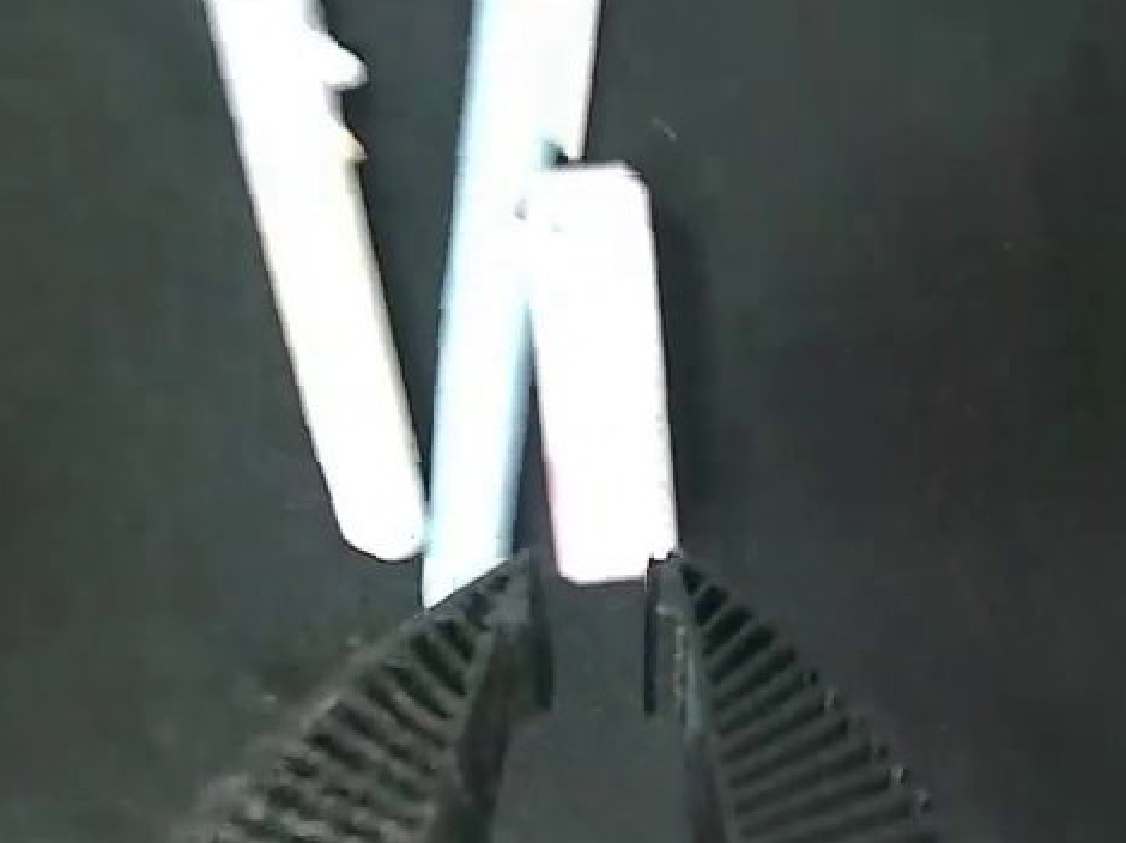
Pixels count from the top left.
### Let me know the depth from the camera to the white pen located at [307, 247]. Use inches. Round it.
About 6 inches.

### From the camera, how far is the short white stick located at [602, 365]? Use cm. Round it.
About 15 centimetres.

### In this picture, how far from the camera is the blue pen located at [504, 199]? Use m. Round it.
About 0.16 metres.

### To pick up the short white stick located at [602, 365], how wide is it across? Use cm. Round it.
About 2 centimetres.

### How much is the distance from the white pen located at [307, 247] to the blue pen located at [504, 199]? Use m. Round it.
About 0.03 metres.

